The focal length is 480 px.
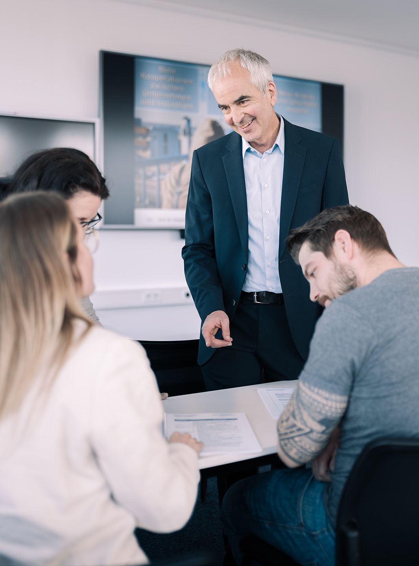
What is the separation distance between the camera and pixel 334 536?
1.10m

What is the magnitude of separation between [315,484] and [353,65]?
396 centimetres

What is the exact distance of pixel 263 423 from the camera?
140 centimetres

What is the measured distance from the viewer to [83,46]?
3297 mm

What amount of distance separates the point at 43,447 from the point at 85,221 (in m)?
0.84

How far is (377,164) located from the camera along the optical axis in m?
4.39

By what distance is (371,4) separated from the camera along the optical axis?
141 inches

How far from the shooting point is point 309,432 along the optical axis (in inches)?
42.4

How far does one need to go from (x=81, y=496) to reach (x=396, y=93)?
4.58m

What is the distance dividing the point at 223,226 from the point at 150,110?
1821 millimetres

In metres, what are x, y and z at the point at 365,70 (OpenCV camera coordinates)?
(1.38, -1.88, 4.27)

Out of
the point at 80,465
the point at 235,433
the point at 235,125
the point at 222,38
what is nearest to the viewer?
the point at 80,465

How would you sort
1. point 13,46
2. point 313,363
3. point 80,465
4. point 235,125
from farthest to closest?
point 13,46, point 235,125, point 313,363, point 80,465

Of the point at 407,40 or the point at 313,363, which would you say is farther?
the point at 407,40

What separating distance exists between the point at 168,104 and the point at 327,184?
6.25ft

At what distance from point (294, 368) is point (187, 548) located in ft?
3.00

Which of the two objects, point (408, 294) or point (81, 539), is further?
point (408, 294)

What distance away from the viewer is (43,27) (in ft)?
10.5

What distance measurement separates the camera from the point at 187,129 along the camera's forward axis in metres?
3.58

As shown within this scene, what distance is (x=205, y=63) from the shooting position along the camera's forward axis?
3.62 m

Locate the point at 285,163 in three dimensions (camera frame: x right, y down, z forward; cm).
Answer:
(31, -48, 197)

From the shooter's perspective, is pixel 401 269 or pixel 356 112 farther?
pixel 356 112

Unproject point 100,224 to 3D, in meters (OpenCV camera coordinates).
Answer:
(-0.76, -0.41, 3.39)
